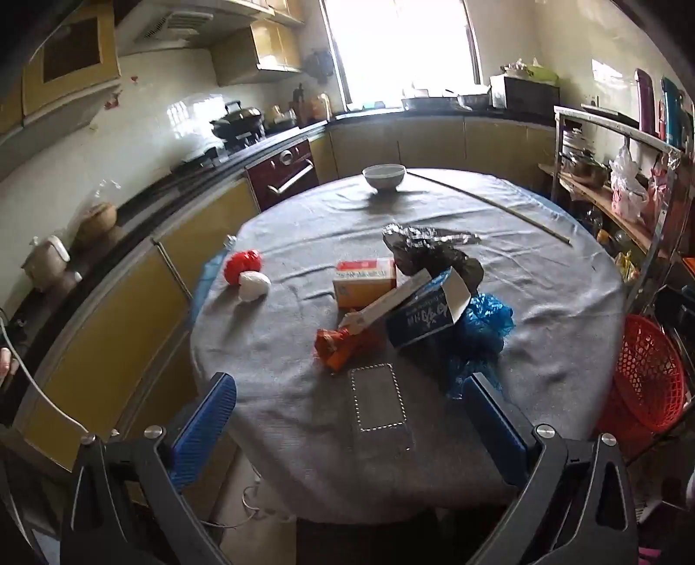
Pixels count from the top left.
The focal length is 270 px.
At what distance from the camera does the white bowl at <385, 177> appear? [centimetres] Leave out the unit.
62.7

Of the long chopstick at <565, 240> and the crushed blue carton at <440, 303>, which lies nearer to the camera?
crushed blue carton

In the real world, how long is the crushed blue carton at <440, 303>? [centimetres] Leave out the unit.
10.5

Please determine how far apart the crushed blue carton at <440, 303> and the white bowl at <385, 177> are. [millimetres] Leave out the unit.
497

